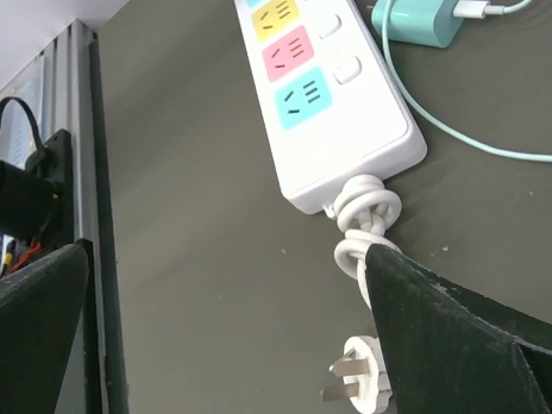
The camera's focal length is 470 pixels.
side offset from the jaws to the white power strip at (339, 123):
right by 6.0 centimeters
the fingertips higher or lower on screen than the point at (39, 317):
higher
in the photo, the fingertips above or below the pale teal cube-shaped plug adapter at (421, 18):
below
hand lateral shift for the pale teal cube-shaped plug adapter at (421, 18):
right by 10.6 centimeters
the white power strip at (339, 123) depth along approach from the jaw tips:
11.4 centimeters
